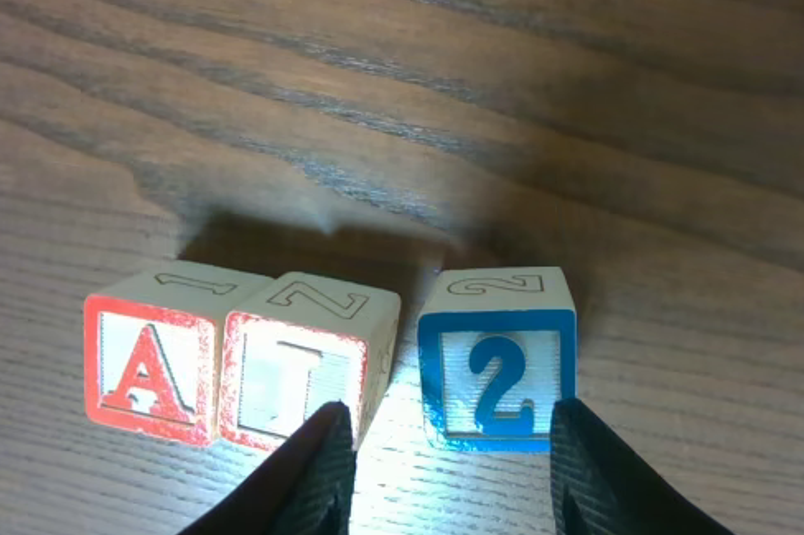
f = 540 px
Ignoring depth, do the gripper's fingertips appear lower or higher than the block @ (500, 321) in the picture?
Lower
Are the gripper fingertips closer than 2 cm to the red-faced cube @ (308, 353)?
No
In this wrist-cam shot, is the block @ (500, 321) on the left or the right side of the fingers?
right
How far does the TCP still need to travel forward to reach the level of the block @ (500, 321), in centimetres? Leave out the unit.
1.4
